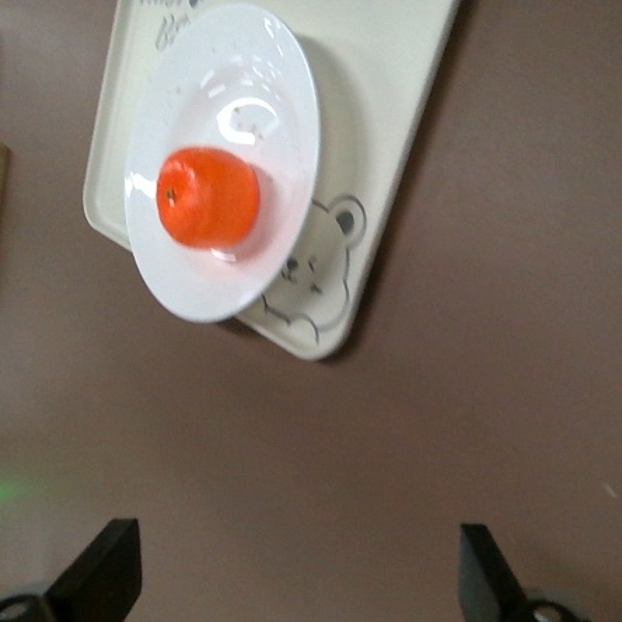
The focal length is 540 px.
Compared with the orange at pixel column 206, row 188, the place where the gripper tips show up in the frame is lower.
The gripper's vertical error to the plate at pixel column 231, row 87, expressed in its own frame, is 0.22m up.
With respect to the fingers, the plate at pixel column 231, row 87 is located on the left.
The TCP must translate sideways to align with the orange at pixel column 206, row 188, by 0.08m left.
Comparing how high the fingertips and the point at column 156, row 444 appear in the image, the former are lower.
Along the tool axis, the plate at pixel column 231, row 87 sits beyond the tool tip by 0.28m.
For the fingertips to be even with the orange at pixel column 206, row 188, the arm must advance 0.23m.
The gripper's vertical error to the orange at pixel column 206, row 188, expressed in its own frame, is 0.14m up.
